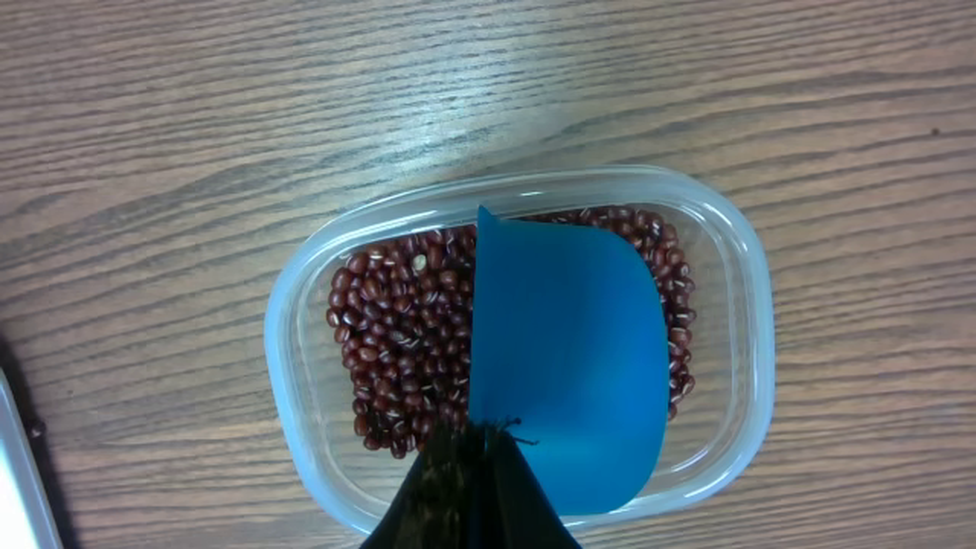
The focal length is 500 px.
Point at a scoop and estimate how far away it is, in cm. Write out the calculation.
Location: (571, 334)
Edges: (472, 359), (667, 368)
Apparent size = sqrt((667 - 472)^2 + (368 - 359)^2) = 195 px
Actual size: about 4.5 cm
Depth = focal length * actual size / apparent size = 500 * 4.5 / 195 = 11.5 cm
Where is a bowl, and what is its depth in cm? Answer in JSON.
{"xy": [659, 189], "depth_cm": 14.7}
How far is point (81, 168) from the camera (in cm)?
21.1
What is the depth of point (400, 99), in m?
0.207
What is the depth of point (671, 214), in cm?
17.3
